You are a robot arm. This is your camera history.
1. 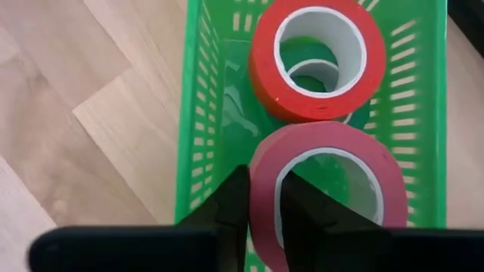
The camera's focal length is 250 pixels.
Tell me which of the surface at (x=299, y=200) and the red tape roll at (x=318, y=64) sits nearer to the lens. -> surface at (x=299, y=200)
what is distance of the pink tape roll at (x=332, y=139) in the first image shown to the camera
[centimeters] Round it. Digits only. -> 9
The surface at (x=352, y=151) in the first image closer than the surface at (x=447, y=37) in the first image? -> yes
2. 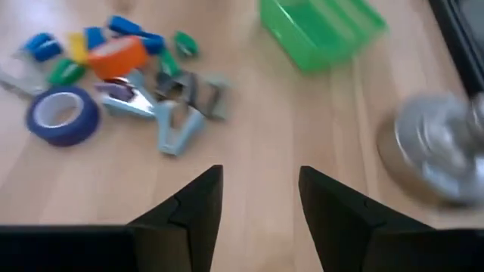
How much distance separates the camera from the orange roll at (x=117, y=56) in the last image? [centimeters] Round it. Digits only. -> 26
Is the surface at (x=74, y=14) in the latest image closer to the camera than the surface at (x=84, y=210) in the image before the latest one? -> no
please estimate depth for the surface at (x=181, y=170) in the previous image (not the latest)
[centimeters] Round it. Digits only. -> 10
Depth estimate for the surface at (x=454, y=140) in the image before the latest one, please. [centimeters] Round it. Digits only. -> 17
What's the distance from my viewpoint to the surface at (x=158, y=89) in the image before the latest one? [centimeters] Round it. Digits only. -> 15
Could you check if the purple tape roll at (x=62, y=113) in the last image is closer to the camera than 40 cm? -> yes
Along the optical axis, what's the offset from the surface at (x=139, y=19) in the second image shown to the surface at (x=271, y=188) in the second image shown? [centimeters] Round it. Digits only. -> -10
